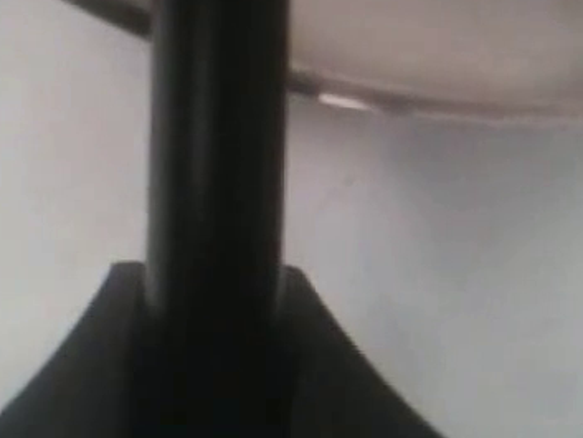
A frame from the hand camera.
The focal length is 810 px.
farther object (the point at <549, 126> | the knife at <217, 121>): point at <549, 126>
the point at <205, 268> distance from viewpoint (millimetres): 97
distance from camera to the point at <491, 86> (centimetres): 12.8
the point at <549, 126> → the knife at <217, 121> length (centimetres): 6.7
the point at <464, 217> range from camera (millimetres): 143
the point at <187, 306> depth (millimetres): 97
